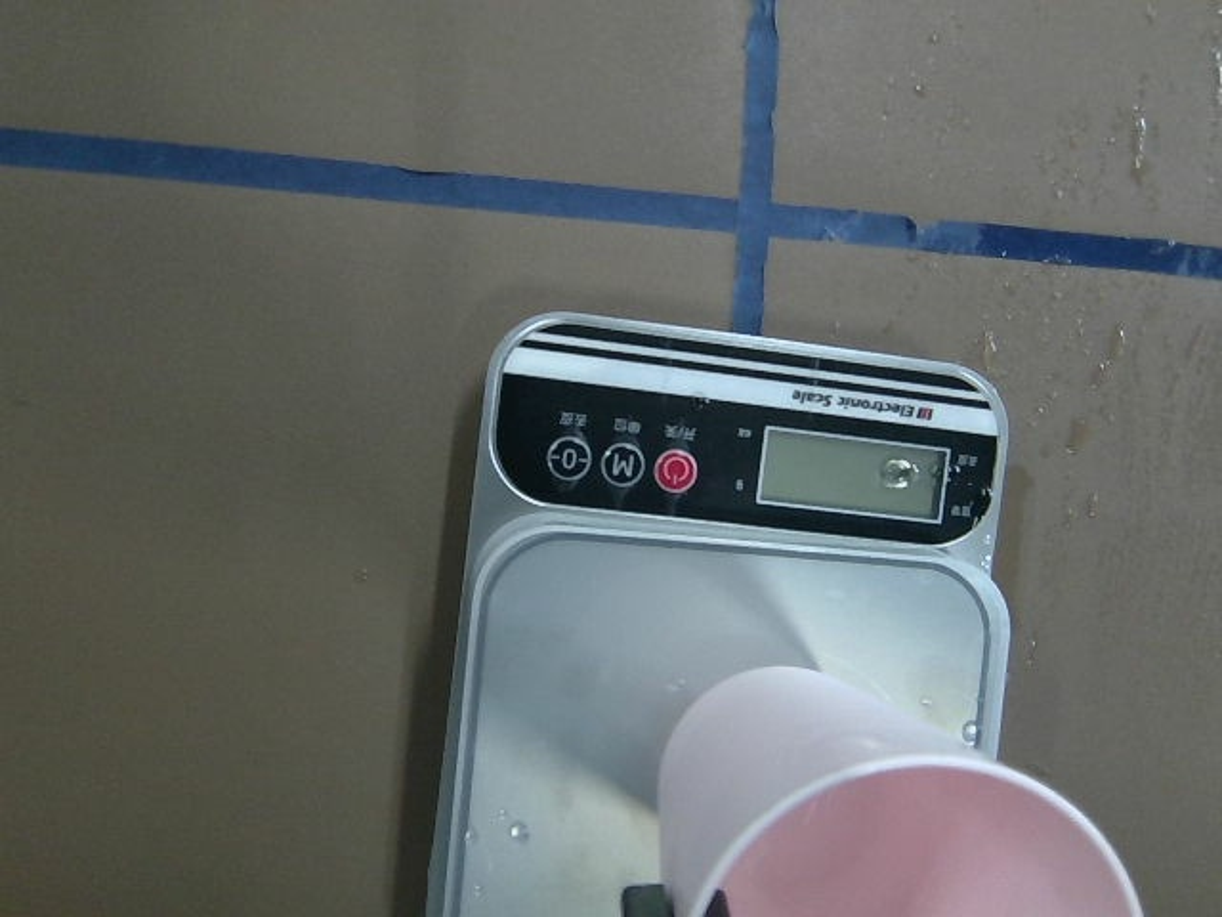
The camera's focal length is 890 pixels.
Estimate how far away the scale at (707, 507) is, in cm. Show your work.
Physical size ≈ 14.5 cm
Opposite edges: (463, 610), (1002, 672)
Size in pixels = √((1002 − 463)² + (672 − 610)²) = 543 px
Depth = focal length × physical size ÷ size in pixels = 890 × 14.5 ÷ 543 = 23.8 cm
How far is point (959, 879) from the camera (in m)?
0.201
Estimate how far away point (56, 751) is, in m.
0.240
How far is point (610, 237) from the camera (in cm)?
25.5
